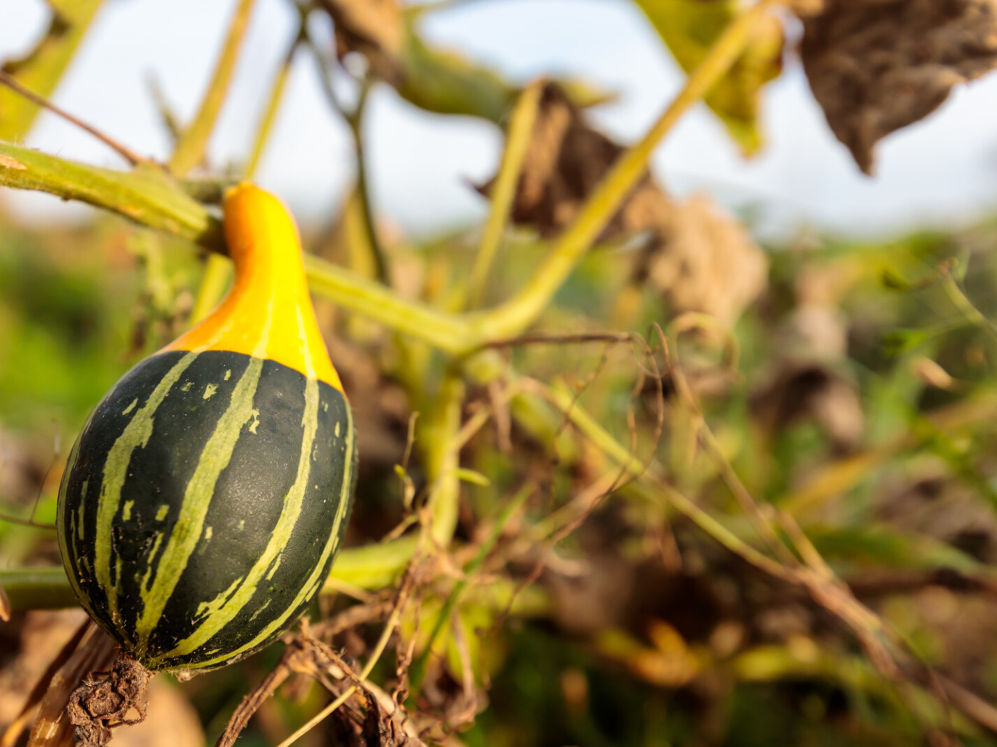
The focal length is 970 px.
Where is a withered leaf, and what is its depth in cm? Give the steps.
Position in the image: (575, 175)
Edge pixels: (530, 137), (642, 230)
Span in pixels = √((642 - 530)² + (230 - 137)²) = 146 px
True span ≈ 4.8 cm
Distance from the camera = focal length × true span / span in pixels = 970 × 4.8 / 146 = 31.9 cm
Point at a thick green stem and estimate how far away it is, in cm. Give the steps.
Position in the image: (505, 185)
Edge pixels: (473, 303), (537, 81)
Span in pixels = √((537 - 473)² + (303 - 81)²) = 231 px
True span ≈ 7.1 cm
Distance from the camera = focal length × true span / span in pixels = 970 × 7.1 / 231 = 29.8 cm
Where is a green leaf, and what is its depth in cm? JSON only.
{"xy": [699, 37], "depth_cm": 32.7}
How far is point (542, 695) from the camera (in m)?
0.295
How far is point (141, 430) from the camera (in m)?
0.154
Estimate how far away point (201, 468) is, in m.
0.152
